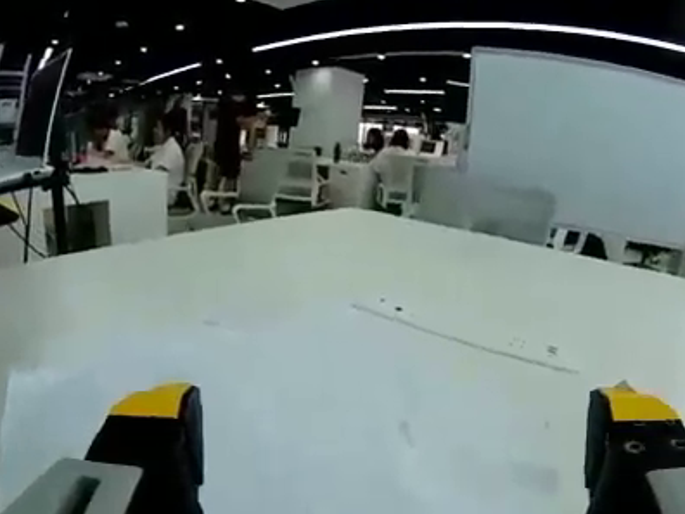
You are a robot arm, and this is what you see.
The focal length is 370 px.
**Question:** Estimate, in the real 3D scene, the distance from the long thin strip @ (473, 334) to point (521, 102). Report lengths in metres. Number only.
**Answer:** 0.998

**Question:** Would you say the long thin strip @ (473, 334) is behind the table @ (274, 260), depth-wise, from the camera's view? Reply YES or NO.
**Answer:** NO.

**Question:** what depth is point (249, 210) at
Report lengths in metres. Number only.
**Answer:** 2.291

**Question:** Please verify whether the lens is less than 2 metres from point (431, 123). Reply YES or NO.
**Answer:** NO.

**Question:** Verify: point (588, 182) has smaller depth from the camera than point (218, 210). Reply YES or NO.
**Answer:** YES.

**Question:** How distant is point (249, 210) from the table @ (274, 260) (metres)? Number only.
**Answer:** 1.747

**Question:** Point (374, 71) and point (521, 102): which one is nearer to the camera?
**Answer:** point (521, 102)

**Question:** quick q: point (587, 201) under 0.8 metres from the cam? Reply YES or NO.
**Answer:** NO.

